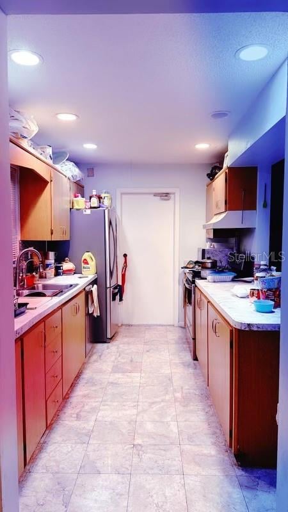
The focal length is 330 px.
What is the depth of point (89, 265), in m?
3.709
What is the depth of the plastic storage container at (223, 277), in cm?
322.9
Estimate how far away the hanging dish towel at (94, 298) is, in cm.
351.2
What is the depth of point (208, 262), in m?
3.562
